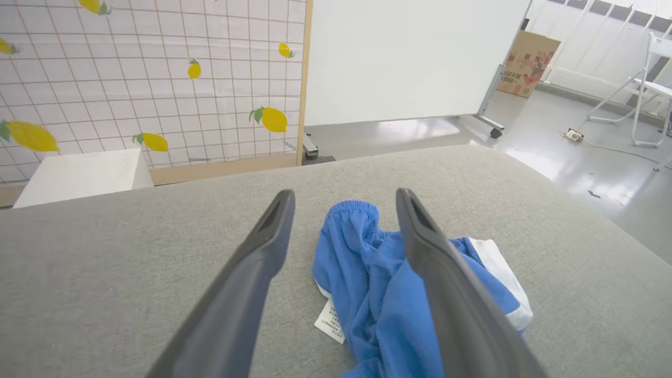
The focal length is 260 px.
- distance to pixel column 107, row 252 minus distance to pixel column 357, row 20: -66.5 centimeters.
